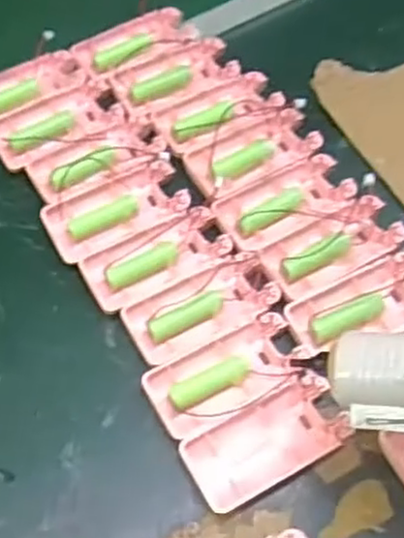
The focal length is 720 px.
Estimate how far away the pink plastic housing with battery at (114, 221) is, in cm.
48.7
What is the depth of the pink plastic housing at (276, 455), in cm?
40.9
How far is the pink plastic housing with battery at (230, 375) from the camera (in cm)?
42.7
